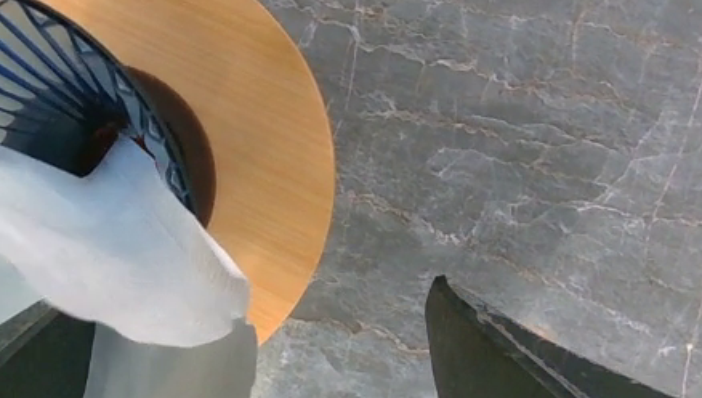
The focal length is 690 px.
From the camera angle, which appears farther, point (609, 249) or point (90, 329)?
point (609, 249)

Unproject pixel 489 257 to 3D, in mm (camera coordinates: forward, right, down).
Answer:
(272, 52, 23)

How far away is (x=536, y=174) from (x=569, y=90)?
1.27 inches

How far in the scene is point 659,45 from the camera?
0.26 meters

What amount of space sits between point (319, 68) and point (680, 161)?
135 mm

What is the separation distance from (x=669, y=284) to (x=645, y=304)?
1.1 centimetres

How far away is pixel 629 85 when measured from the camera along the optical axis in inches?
10.41

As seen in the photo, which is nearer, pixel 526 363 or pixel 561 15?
pixel 526 363

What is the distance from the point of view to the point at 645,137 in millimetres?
266

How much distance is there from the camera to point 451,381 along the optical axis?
134mm

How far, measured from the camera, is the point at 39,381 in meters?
0.11

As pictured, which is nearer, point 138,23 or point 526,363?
point 526,363

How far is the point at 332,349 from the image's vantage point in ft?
0.91

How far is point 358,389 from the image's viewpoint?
279mm

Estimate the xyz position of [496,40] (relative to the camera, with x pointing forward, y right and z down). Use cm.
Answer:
(26.3, 5.2, -5.8)

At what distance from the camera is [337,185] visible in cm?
27.1

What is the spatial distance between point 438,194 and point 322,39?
0.07 m

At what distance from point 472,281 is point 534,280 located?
23 mm

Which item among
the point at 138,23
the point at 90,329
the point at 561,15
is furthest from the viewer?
the point at 561,15

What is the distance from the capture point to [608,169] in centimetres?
26.8

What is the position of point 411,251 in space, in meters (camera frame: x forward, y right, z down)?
(0.273, 0.022, 0.020)

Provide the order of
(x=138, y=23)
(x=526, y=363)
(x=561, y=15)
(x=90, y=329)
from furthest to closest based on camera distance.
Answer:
(x=561, y=15)
(x=138, y=23)
(x=90, y=329)
(x=526, y=363)
